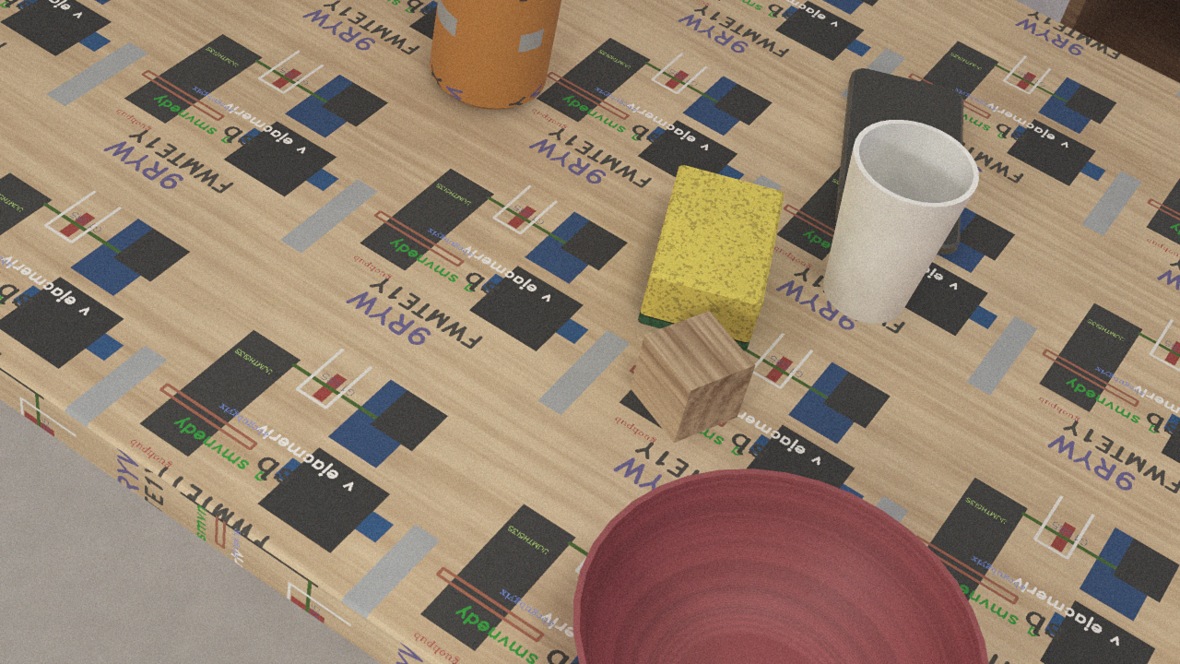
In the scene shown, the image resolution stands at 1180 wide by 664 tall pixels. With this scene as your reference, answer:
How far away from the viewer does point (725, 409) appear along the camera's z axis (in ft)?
3.086

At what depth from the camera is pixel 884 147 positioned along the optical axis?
3.263ft

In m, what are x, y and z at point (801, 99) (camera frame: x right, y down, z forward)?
(0.134, -0.148, 1.150)

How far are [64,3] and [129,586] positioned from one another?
3.061 feet

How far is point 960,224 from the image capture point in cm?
108.2

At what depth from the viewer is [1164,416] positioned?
101.0 centimetres

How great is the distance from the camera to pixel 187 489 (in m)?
0.864

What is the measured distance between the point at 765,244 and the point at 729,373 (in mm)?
104

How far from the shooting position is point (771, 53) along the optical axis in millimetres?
1178

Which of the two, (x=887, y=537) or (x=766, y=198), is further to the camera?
(x=766, y=198)

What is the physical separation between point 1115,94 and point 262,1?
56.4 centimetres

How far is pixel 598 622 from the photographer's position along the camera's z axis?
81.0cm

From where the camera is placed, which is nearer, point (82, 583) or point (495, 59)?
point (495, 59)

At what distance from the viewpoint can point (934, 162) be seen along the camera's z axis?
0.996 metres

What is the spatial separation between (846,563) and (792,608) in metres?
0.034

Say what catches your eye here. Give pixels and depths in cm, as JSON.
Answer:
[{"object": "sponge", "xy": [713, 253], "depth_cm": 98.1}]

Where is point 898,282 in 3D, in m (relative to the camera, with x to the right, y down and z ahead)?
(0.169, -0.027, 0.993)

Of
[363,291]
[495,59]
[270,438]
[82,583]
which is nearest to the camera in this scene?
[270,438]
